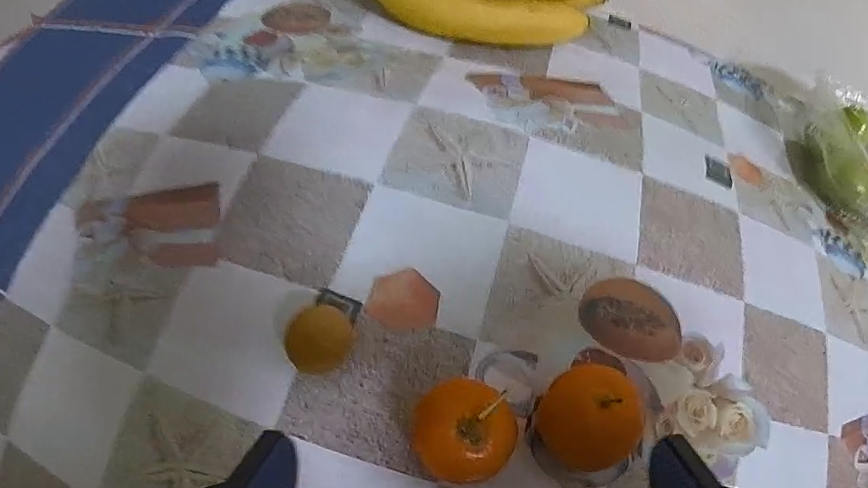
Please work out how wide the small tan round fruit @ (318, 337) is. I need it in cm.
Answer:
2.7 cm
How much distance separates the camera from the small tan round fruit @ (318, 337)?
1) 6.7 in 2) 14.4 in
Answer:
1
